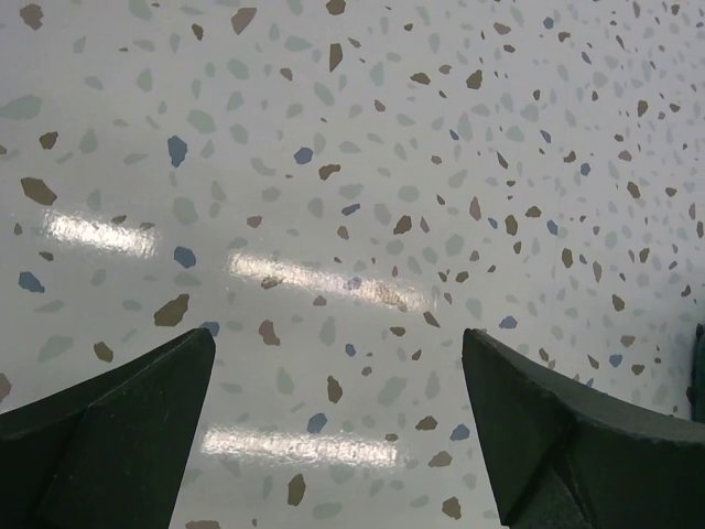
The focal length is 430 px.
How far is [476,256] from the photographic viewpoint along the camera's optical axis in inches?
14.56

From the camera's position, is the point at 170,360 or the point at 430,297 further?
the point at 430,297

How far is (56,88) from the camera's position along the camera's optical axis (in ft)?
0.879

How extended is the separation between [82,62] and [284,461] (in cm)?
29.5

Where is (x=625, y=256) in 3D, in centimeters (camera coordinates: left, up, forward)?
(-27.4, 1.2, 43.9)

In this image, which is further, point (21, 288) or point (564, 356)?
point (564, 356)

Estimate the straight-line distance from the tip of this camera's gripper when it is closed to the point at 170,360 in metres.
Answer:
0.054

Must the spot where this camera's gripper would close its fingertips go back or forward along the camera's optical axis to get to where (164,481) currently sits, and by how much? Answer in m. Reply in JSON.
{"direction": "back", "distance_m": 0.038}

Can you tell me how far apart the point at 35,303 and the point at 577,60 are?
1.719ft

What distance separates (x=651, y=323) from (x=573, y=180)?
17.2 cm

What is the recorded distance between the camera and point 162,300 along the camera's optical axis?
27.6 centimetres

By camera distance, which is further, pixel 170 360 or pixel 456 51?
pixel 456 51

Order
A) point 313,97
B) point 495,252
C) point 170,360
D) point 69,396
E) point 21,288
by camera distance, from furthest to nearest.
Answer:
point 495,252 > point 313,97 > point 21,288 > point 170,360 > point 69,396

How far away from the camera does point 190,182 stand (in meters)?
0.291

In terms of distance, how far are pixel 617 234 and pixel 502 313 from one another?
0.173 meters

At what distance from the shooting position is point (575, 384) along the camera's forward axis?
0.310ft

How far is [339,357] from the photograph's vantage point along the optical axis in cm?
31.5

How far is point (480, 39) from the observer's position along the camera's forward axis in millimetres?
402

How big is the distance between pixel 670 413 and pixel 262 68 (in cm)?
50.6

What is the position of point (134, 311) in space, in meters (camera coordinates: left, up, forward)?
(0.142, -0.027, 0.269)

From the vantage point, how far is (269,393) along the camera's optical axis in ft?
0.962

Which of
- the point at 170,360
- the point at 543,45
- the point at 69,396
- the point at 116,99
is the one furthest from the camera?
the point at 543,45

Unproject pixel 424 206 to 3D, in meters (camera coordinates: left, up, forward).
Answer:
(-0.054, 0.051, 0.357)

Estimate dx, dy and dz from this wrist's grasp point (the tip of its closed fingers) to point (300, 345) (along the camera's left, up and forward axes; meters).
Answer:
(0.034, -0.031, 0.157)

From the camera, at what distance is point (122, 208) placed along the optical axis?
0.274 metres

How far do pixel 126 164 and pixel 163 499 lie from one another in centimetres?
23.4

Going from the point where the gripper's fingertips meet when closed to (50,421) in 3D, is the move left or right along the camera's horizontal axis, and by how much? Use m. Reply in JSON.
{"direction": "left", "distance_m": 0.046}
